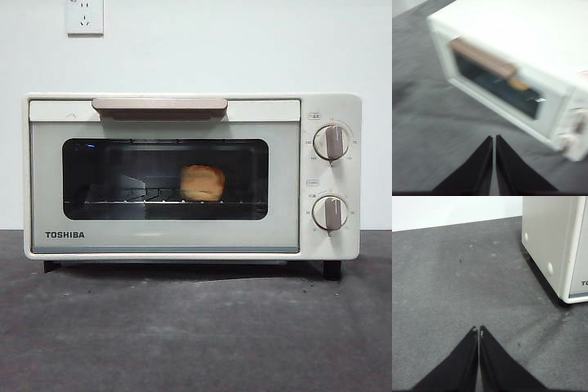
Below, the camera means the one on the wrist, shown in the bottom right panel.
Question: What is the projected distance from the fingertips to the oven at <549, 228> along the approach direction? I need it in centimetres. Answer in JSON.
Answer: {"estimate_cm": 17.4}

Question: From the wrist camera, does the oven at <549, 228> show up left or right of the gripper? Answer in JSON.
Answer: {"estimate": "right"}

